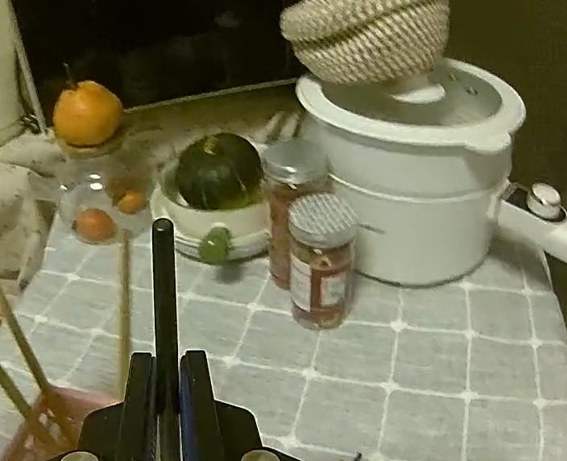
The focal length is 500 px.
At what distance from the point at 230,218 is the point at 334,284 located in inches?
5.22

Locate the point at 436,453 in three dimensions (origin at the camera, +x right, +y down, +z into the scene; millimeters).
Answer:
(130, 172, 355)

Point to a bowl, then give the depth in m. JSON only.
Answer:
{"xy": [242, 225], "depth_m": 0.505}

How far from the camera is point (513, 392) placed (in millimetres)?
393

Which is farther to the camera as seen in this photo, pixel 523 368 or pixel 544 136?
pixel 544 136

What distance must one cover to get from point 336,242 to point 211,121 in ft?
1.183

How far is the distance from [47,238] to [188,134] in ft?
0.834

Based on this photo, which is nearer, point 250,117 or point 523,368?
point 523,368

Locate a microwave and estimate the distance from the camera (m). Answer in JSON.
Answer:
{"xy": [167, 12], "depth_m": 0.555}

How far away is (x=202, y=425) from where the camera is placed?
86mm

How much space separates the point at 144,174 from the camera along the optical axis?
1.953 ft

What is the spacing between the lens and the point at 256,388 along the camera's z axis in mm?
415

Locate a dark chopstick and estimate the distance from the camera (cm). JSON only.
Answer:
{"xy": [163, 286], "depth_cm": 12.7}

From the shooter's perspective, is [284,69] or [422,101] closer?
[422,101]

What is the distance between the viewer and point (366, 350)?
44.4 cm

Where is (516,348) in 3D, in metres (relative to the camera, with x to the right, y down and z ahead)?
(0.229, 0.108, 0.431)

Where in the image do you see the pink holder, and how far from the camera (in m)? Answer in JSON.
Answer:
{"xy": [55, 411], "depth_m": 0.288}

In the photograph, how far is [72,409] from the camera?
29.5cm

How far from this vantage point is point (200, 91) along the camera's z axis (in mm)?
628

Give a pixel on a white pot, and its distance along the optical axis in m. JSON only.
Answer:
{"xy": [417, 189], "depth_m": 0.425}

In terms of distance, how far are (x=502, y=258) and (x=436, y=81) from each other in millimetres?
207

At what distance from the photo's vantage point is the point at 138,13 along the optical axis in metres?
0.544
